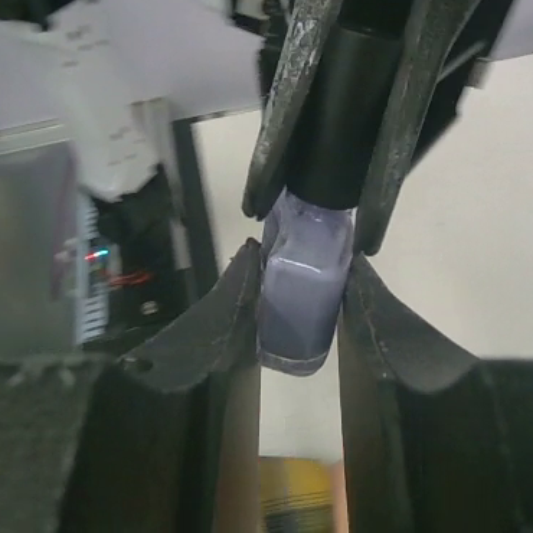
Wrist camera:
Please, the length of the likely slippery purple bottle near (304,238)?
About 3.5 centimeters
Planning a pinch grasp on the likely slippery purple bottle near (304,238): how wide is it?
About 1.5 centimeters
